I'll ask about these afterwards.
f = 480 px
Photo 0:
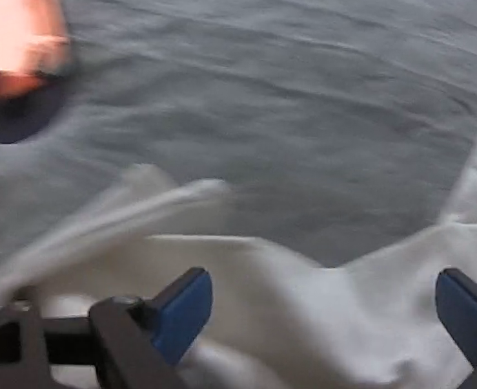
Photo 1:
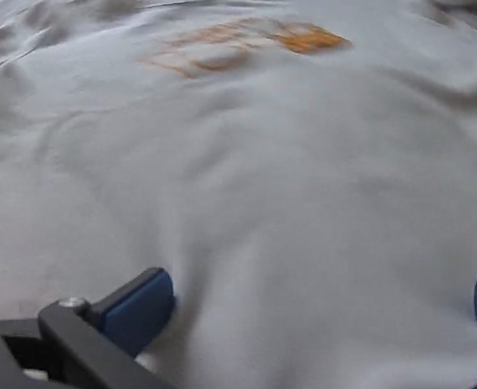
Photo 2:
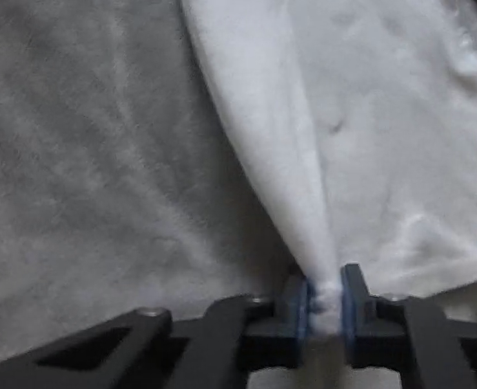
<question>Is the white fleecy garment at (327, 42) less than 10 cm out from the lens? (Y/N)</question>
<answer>N</answer>
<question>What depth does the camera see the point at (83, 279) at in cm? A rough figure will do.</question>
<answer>About 12 cm</answer>
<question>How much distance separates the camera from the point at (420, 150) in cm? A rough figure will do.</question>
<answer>About 25 cm</answer>
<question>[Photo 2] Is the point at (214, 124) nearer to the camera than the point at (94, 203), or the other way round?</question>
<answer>The point at (94, 203)</answer>
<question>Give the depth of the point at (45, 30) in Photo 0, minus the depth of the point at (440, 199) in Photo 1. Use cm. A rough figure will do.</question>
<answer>10 cm</answer>
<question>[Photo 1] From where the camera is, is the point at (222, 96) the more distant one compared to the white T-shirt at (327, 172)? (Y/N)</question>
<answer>Y</answer>
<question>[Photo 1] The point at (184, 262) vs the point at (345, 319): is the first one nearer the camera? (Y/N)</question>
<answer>N</answer>
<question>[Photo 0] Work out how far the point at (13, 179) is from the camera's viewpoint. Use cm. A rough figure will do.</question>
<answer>About 27 cm</answer>
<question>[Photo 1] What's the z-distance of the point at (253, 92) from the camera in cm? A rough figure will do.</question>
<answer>About 24 cm</answer>
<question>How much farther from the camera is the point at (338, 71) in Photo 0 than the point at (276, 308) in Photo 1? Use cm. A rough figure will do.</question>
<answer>20 cm</answer>
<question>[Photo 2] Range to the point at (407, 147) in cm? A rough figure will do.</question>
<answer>About 24 cm</answer>
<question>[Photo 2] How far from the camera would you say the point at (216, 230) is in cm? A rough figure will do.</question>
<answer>About 15 cm</answer>
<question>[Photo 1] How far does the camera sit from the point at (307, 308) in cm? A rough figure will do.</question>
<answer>About 14 cm</answer>
